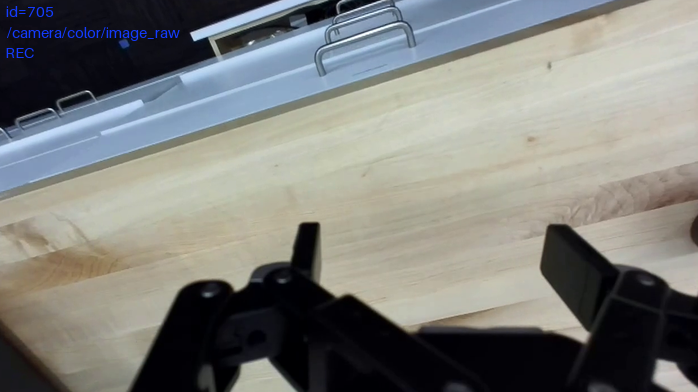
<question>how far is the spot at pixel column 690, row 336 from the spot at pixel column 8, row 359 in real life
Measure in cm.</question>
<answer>63.8</answer>
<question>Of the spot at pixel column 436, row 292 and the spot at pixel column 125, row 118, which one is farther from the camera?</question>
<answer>spot at pixel column 125, row 118</answer>
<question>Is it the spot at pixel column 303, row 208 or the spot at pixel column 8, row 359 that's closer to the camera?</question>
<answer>spot at pixel column 303, row 208</answer>
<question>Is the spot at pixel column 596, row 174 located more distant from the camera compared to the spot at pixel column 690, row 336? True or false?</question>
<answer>True.</answer>
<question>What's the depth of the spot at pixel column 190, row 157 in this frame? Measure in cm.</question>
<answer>37.7</answer>
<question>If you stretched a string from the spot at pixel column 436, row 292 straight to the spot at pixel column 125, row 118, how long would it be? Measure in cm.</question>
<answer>51.0</answer>
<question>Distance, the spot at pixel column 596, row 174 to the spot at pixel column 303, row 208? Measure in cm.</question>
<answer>27.6</answer>
